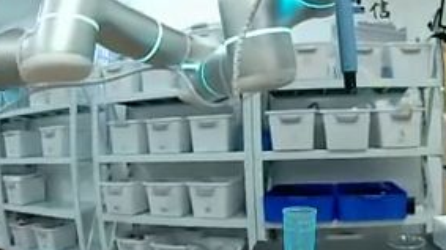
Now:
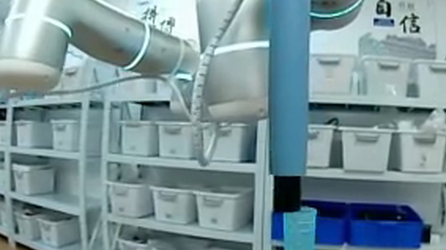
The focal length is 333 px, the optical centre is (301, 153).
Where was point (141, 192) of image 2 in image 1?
[134, 189]
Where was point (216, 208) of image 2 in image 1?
[209, 197]
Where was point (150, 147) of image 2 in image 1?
[140, 144]
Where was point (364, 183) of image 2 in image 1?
[348, 161]
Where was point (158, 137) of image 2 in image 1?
[147, 135]
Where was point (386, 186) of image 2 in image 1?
[369, 163]
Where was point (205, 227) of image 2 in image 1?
[200, 216]
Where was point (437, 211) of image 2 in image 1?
[419, 184]
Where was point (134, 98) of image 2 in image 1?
[120, 98]
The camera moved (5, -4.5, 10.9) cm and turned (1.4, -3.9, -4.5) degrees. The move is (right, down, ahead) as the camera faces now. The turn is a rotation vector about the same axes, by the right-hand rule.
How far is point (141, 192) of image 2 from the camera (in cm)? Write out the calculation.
In image 1: (134, 189)
Lens distortion: too large to triangulate
Depth ≈ 201.3 cm
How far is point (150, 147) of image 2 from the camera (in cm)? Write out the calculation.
In image 1: (140, 144)
Lens distortion: too large to triangulate
Depth ≈ 206.6 cm
